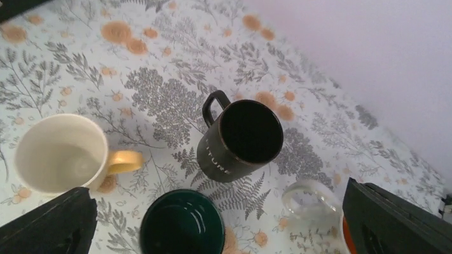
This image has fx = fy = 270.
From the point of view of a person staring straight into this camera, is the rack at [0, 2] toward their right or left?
right

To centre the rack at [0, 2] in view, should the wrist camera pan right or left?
left

